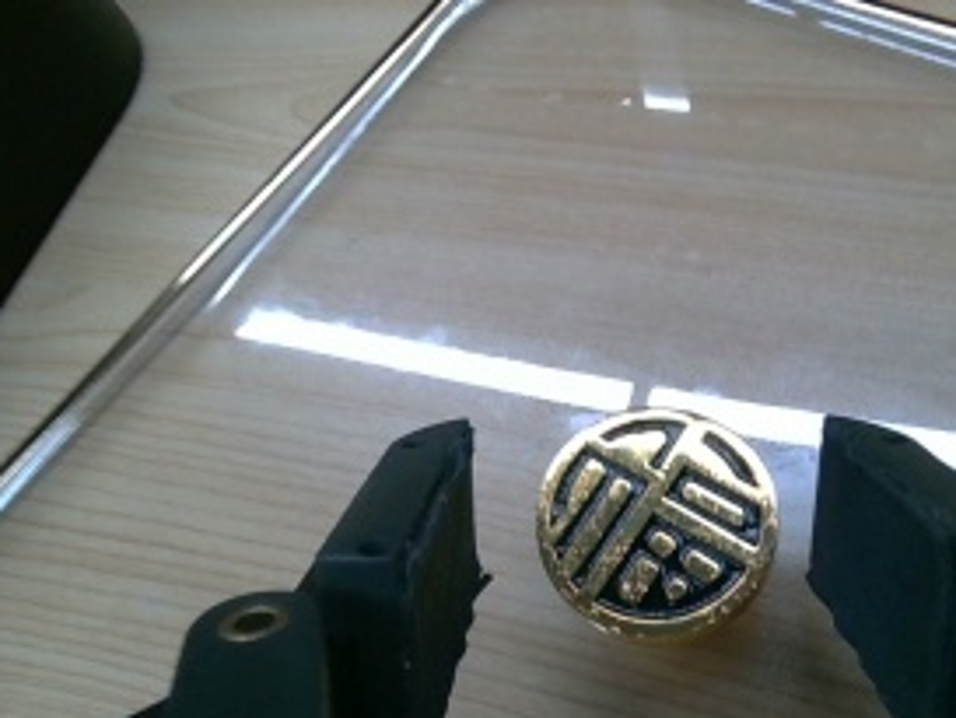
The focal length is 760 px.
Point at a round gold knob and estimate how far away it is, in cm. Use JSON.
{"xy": [660, 523], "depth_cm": 10.2}
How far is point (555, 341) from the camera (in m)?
0.151
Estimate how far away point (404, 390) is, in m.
0.153
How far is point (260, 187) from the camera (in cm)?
18.5
